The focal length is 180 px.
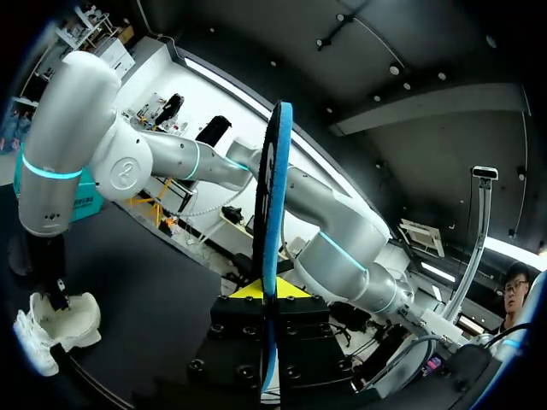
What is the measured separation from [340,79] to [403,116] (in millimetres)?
1146

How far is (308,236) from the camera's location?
3631 mm

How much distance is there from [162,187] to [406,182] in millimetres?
4722

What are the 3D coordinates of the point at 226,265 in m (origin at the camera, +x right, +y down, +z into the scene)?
(-0.793, 0.985, 3.026)

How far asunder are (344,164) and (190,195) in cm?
281.4

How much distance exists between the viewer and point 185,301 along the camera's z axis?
1.788 ft

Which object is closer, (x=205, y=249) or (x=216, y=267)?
(x=216, y=267)

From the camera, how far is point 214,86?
2779 millimetres

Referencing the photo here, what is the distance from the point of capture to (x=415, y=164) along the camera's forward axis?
2327 millimetres

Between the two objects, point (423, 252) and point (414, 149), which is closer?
point (414, 149)

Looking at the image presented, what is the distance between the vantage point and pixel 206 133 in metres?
1.985

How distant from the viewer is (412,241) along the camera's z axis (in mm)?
3184

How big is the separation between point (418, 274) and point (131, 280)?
7450 mm

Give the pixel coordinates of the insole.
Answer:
(273, 196)

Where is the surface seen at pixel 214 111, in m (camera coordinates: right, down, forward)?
(-1.060, -1.806, 2.851)

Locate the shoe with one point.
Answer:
(50, 329)

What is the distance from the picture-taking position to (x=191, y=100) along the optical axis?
2.688 meters

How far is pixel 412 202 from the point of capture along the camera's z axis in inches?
127.74

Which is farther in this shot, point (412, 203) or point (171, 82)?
point (412, 203)
